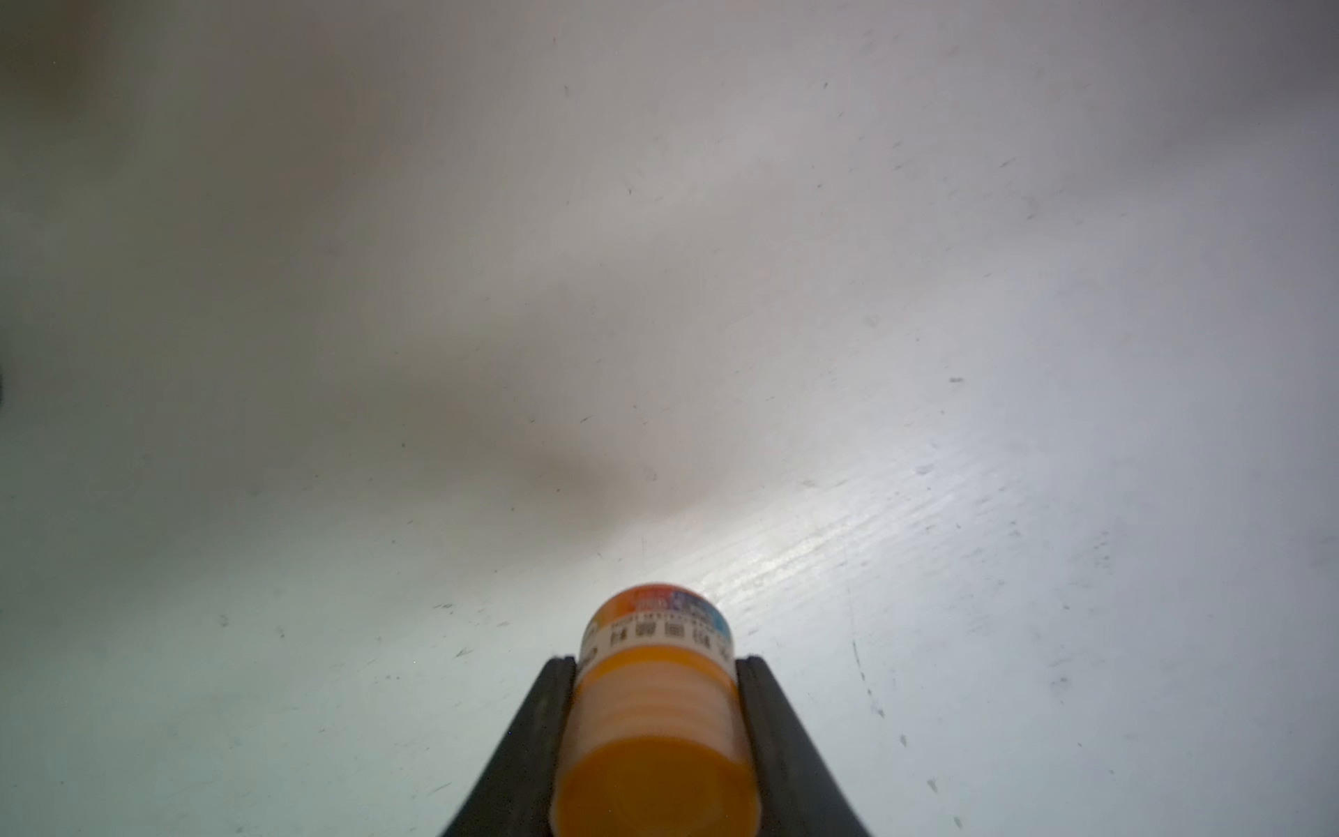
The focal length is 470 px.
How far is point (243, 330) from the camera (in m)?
0.144
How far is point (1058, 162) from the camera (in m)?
0.126
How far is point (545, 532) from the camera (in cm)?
14.9
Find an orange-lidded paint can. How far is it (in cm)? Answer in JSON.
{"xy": [653, 757], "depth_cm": 6.6}
